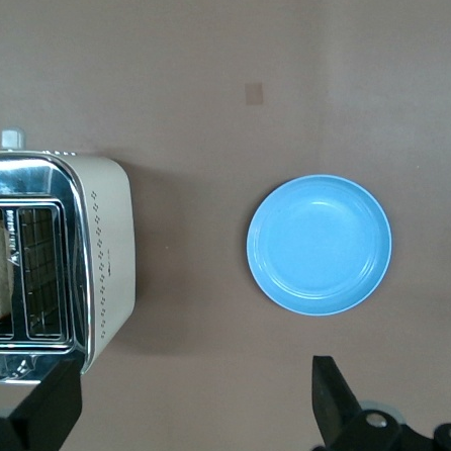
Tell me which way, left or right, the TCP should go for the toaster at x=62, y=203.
Left, I think.
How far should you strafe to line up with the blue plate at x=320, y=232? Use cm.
My estimate is 14.5 cm right.
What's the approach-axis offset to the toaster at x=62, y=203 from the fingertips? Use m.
0.230 m forward.
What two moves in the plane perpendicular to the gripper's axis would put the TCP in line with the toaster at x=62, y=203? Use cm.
It's 15.1 cm left and 5.7 cm up.
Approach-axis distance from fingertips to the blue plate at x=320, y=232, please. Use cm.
39.1 cm.
